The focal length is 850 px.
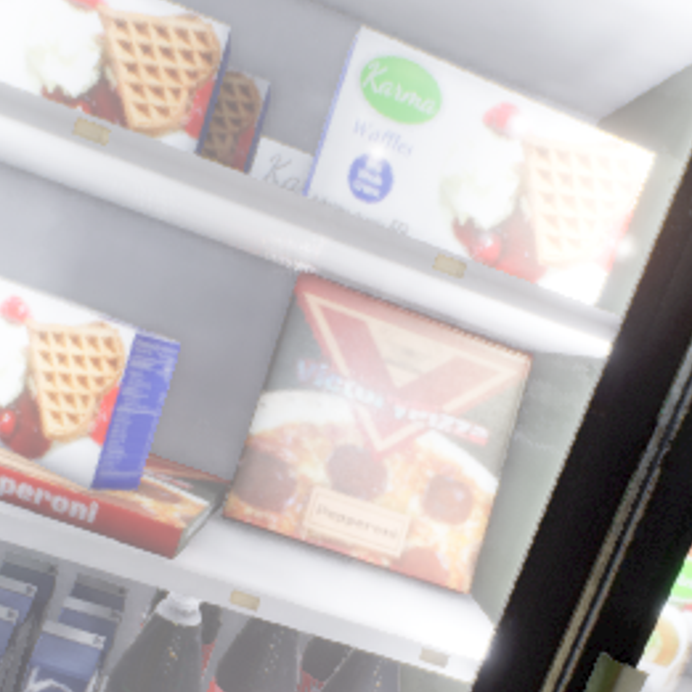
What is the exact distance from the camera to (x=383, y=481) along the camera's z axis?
1.27 m

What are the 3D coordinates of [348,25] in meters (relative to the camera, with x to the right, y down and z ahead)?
(0.00, -0.51, 1.58)

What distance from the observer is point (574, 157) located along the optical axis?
107cm

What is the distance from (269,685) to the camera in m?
1.13

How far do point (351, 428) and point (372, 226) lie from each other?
0.41 m

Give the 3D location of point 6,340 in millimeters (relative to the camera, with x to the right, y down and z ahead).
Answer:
(-423, 2, 1073)

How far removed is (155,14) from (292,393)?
0.51 metres

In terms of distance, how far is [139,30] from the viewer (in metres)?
1.18

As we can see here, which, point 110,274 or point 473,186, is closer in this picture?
point 473,186

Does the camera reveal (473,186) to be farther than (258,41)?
No

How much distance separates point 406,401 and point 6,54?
0.70 metres

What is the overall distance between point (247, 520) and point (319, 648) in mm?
277

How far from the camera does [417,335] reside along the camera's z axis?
135 centimetres

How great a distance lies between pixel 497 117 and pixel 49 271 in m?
0.85

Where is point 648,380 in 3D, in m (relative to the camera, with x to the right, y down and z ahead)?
(0.33, 0.05, 0.95)

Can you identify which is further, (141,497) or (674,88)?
(674,88)

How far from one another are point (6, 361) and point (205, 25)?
496 mm

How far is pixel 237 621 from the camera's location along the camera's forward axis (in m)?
1.57

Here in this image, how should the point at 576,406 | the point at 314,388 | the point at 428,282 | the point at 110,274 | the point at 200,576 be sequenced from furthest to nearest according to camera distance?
the point at 110,274 > the point at 314,388 > the point at 576,406 > the point at 428,282 > the point at 200,576

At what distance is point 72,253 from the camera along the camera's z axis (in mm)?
1540

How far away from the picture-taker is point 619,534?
3.17 feet

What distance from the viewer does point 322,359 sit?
4.28 ft

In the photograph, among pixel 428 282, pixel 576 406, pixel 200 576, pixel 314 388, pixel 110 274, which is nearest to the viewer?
pixel 200 576
